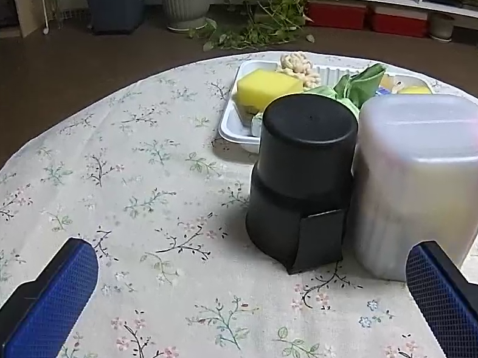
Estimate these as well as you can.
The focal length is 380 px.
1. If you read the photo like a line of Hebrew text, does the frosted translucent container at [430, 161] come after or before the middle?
Before.
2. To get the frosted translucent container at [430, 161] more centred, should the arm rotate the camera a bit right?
Yes.
